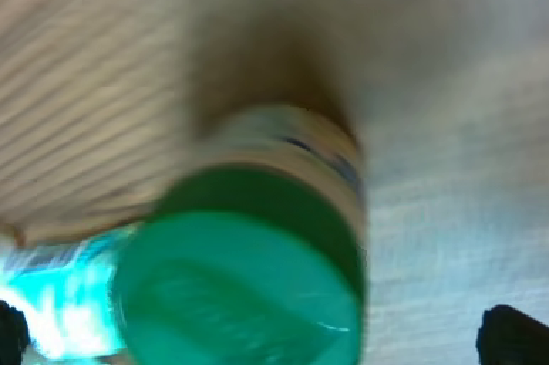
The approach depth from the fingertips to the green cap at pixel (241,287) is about 1 centimetre.
